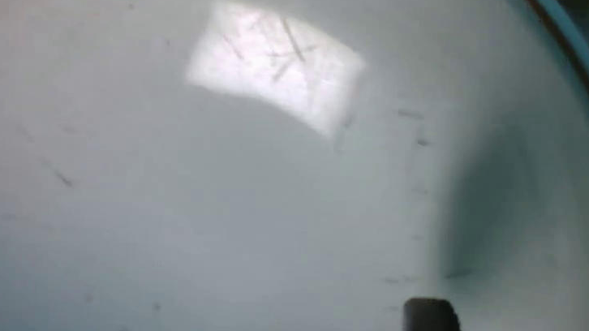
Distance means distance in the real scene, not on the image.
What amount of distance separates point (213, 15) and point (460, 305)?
0.236ft

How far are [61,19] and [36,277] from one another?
50 millimetres

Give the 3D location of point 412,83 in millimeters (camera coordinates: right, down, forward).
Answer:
(22, -15, 133)

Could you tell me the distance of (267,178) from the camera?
139mm

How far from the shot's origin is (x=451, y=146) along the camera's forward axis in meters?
0.135

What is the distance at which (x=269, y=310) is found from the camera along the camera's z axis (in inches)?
5.66

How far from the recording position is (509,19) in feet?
0.418

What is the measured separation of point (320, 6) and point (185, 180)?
0.041 m

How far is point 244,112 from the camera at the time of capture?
137mm

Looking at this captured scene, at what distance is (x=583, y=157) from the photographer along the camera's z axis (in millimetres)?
131

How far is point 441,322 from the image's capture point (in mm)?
104

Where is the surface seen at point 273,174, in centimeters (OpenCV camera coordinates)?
(-0.4, 0.2, 13.9)

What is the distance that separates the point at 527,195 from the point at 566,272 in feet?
0.055

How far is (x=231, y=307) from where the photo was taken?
144 millimetres
